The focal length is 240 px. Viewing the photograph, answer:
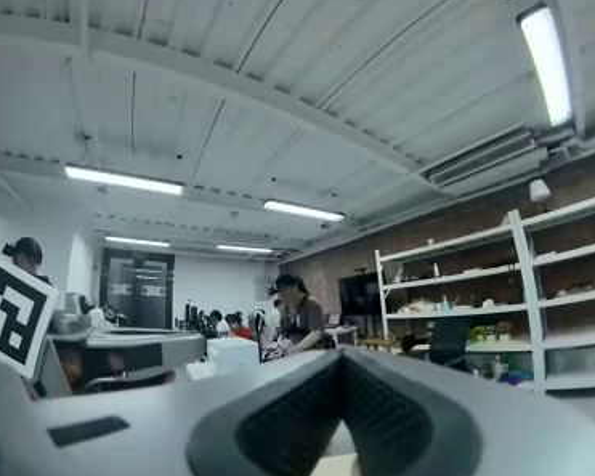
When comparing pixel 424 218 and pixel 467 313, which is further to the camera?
pixel 424 218

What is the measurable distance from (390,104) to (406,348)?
294.7 centimetres

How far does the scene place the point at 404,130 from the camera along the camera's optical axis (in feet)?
6.937

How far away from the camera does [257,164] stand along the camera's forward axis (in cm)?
277.9

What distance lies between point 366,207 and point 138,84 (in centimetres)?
353.4

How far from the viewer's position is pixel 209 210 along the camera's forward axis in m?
4.132

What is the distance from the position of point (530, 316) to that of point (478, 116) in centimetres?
205.2

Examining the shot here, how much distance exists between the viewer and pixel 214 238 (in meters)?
5.057

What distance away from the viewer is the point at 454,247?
2685 mm

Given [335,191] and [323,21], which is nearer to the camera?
[323,21]

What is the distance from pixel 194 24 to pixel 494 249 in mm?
3717

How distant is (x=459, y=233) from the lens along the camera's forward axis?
2.929 meters

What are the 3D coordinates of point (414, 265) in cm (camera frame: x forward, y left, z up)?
(349.1, -182.8, -44.8)

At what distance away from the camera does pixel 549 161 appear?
70.79 inches

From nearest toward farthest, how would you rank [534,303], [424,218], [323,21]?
[323,21], [534,303], [424,218]

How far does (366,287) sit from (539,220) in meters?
2.797

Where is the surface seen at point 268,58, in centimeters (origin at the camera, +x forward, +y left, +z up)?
(145.2, 24.4, 123.2)

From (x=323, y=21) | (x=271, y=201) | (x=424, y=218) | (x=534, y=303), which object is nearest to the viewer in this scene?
(x=323, y=21)

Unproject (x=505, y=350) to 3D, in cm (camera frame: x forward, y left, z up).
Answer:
(181.5, -211.0, -122.5)

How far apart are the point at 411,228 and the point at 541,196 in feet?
7.003

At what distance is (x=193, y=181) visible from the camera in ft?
10.385

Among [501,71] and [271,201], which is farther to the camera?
[271,201]

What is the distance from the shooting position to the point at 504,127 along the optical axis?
181.5 centimetres
